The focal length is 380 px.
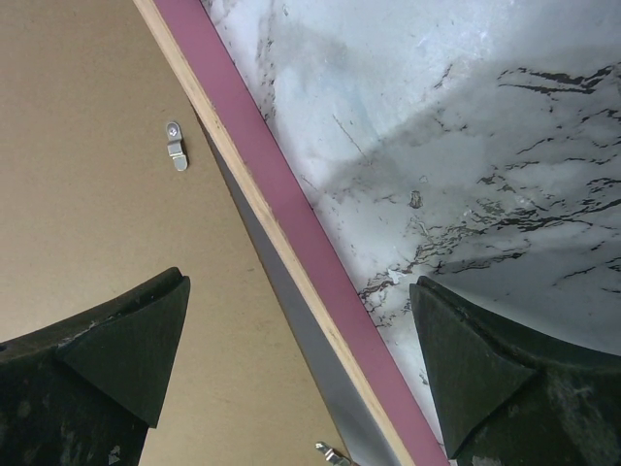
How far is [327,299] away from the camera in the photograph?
0.597ft

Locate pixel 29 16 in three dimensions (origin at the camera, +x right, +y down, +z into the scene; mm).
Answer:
(-150, -116, 199)

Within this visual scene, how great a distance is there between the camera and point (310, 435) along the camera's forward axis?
24.4cm

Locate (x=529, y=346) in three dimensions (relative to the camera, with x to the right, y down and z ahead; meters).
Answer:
(0.044, 0.023, 0.078)

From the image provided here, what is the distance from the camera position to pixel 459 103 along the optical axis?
10.7cm

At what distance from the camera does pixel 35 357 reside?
7.1 cm

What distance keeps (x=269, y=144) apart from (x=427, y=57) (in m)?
0.085

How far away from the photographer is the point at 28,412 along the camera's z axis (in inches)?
2.63

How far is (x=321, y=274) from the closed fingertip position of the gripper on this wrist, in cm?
3.4

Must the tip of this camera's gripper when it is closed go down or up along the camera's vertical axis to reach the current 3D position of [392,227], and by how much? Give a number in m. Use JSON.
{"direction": "up", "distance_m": 0.023}

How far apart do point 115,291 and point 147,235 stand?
0.055 metres

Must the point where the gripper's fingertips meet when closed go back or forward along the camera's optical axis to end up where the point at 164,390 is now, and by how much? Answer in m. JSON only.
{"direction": "back", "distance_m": 0.023}

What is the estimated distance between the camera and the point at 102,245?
0.242m

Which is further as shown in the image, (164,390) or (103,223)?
(103,223)

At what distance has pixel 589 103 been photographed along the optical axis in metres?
0.086

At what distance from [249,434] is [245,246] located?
0.144m

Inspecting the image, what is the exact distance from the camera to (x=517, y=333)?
3.41 inches

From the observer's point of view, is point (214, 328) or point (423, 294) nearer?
point (423, 294)

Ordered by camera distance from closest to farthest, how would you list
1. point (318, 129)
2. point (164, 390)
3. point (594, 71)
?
point (594, 71)
point (164, 390)
point (318, 129)

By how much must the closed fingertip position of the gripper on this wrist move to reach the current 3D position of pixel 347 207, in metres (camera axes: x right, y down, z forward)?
(0.021, -0.032, 0.016)

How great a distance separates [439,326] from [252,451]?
214 millimetres

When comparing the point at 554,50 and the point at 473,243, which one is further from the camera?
the point at 473,243

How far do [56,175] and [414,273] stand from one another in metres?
0.222

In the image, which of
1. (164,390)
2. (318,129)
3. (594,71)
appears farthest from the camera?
(318,129)

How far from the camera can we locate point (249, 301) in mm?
219

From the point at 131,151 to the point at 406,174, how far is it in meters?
0.156

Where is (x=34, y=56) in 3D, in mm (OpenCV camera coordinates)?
(-154, -99, 208)
